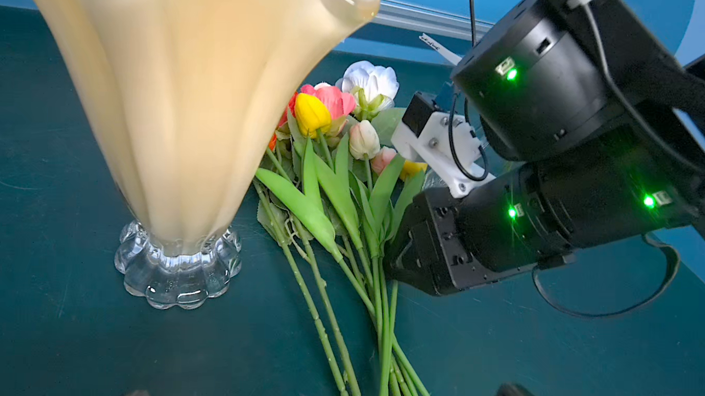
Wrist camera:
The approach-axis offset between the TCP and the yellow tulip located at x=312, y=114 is 10.4 inches.
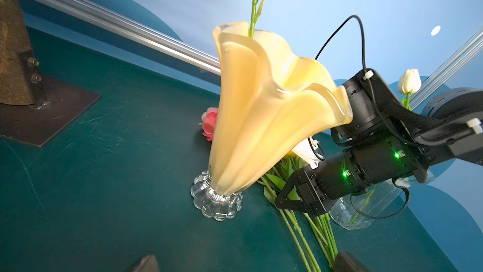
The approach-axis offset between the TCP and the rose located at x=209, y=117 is 10.8 inches.
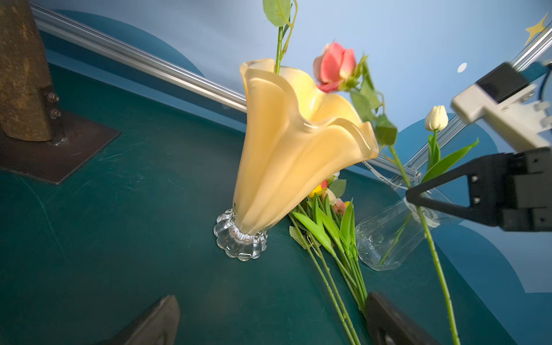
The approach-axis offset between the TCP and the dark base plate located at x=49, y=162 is 6.7 inches.
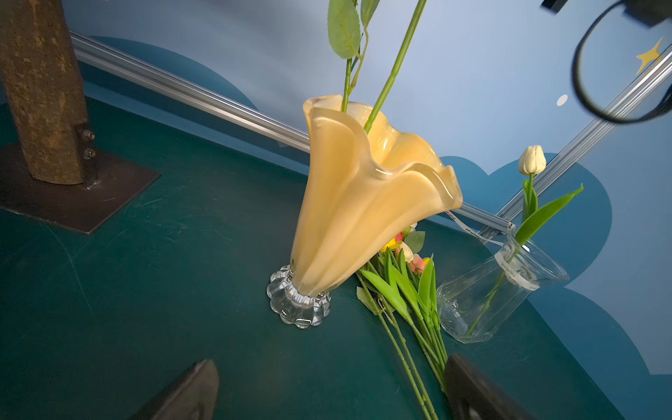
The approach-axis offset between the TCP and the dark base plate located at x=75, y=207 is 6.9 inches.
